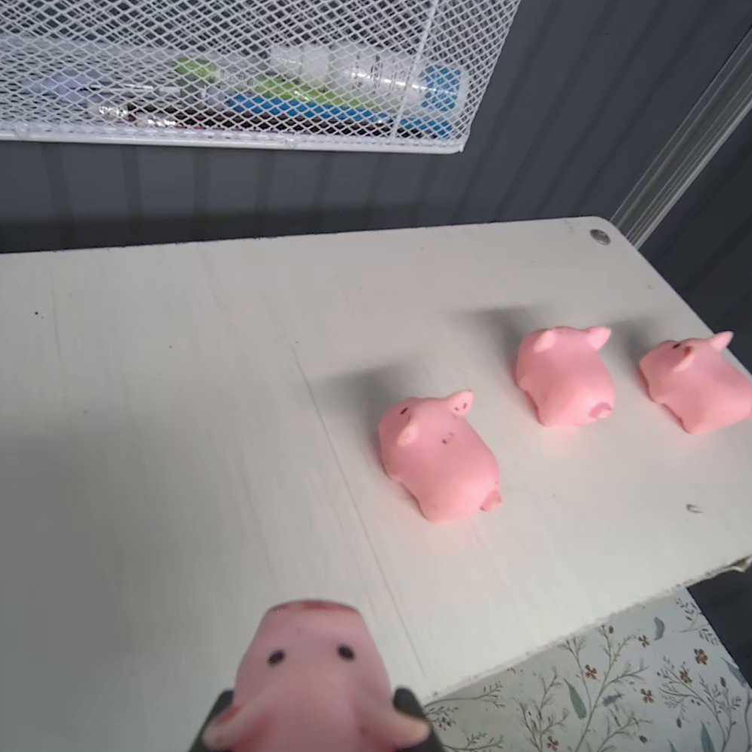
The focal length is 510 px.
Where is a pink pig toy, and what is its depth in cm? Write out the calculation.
Position in the image: (699, 385)
Edges: (685, 340), (713, 430)
Size in pixels = √((713 − 685)² + (430 − 340)²) = 94 px
True size ≈ 3.9 cm
Depth = focal length × true size / size in pixels = 510 × 3.9 / 94 = 21.2 cm
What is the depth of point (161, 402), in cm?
18.7
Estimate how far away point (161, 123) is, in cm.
26.7
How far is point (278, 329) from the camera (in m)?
0.219
